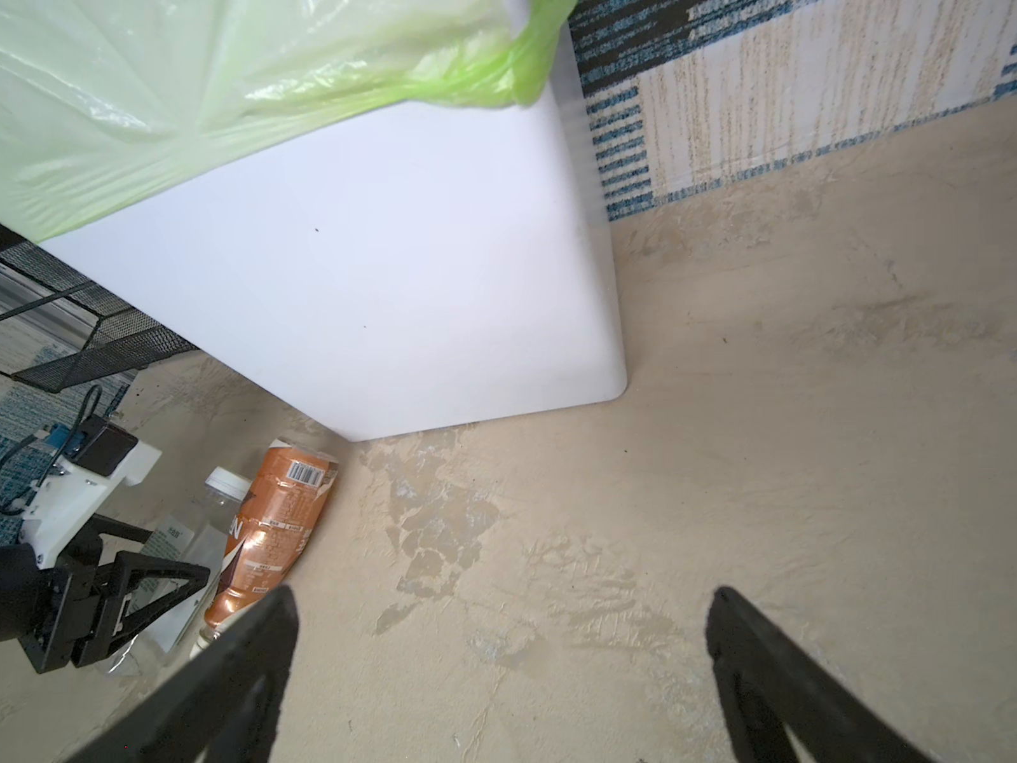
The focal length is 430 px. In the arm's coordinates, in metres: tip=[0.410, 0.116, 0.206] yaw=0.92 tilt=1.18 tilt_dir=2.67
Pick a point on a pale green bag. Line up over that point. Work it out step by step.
Pale green bag: pixel (72, 104)
Going straight down, the gripper lands at: (639, 694)
Offset right in the image ~ -0.130 m
Offset up in the image ~ 0.155 m
Image right, in the arm's axes = (cos(yaw), sin(yaw)) = (cos(0.92), sin(0.92)) = (0.606, 0.796)
Image up, in the arm's axes = (-sin(yaw), cos(yaw)) = (-0.796, 0.606)
Move = offset right * image right + offset up * image up = -0.130 * (0.606, 0.796) + 0.155 * (-0.796, 0.606) = (-0.202, -0.010) m
New position = tip + move = (0.410, 0.116) + (-0.202, -0.010) = (0.208, 0.106) m
Length of the move = sqrt((-0.202)**2 + (-0.010)**2) = 0.202 m
Already lined up (within 0.02 m)? 0.202 >= 0.02, so no
